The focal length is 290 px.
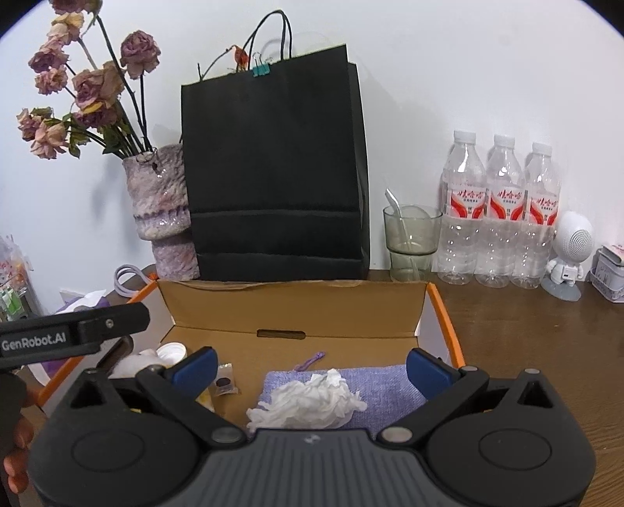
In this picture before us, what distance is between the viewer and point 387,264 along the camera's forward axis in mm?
470

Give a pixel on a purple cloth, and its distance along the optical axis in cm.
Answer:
[390,394], 23.0 cm

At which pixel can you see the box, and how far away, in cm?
(296,304), 31.0 cm

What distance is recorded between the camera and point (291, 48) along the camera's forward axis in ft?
1.126

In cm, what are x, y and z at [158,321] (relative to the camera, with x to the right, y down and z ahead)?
(-19.8, 5.1, 33.0)

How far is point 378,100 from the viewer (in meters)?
0.357

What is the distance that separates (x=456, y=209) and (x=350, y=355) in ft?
0.792

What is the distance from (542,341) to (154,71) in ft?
2.582

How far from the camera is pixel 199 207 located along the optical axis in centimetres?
39.2

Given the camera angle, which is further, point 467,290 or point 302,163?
point 467,290

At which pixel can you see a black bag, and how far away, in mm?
(273, 176), 347 mm

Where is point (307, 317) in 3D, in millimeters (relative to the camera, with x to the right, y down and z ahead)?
(-6, 39, 315)

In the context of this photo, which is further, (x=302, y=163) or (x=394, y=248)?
(x=394, y=248)

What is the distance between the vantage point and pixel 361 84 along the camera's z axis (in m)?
0.351

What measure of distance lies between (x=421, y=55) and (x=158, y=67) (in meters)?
0.483

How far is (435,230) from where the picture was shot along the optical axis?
365mm

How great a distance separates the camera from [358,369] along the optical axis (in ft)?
0.855

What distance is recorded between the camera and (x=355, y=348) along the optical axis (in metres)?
0.303

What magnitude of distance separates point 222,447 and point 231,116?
385mm

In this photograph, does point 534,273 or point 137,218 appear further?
point 137,218
